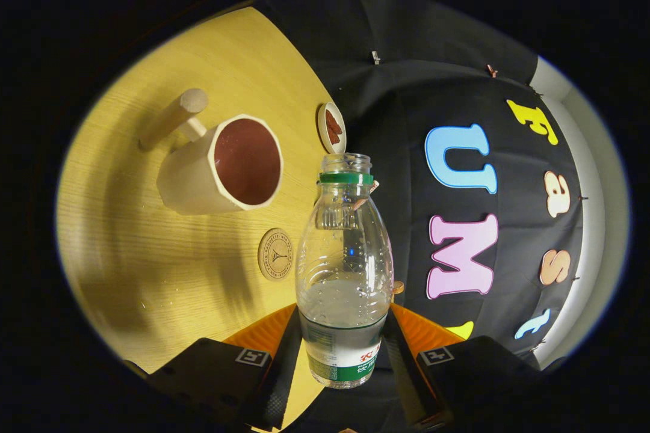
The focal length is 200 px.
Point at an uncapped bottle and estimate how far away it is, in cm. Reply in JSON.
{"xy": [344, 264], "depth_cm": 9.8}
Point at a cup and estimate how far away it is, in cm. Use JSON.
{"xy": [221, 165], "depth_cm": 16.2}
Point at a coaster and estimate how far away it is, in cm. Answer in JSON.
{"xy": [275, 254], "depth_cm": 28.3}
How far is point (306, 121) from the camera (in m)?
0.470
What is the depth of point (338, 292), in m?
0.098
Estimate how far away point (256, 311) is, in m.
0.224
